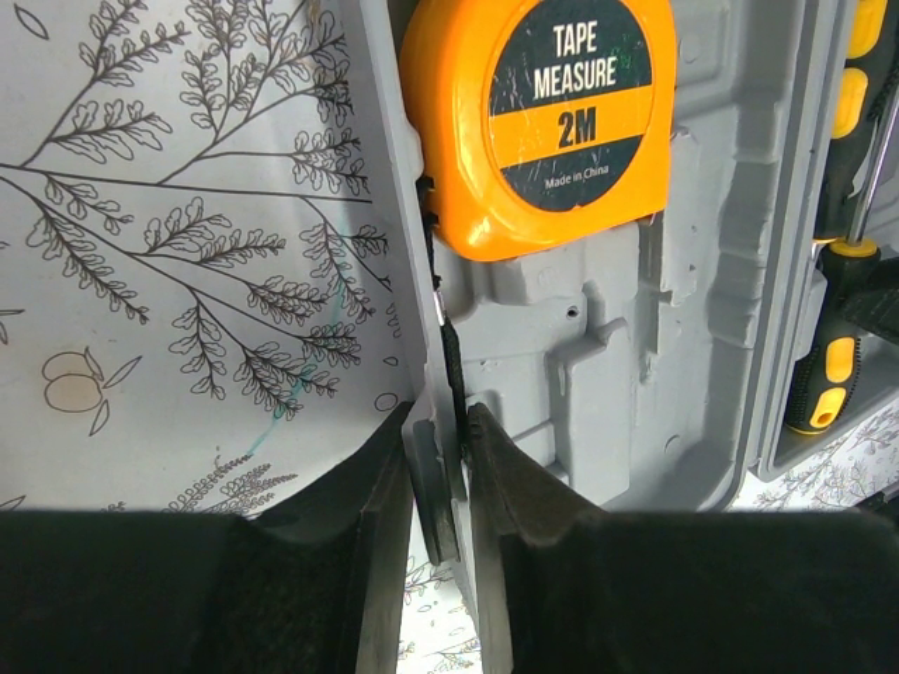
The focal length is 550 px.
- By how much should the gripper move forward to bring its tips level with the screwdriver near (x=825, y=375) in centimetres?
- That'd be 4.5 cm.
- What's the distance between the gripper's fingertips and the tape measure in centimetres?
- Distance is 8.3 cm.
- Is the screwdriver near (x=825, y=375) sitting left or right of the fingertips?
- Right.
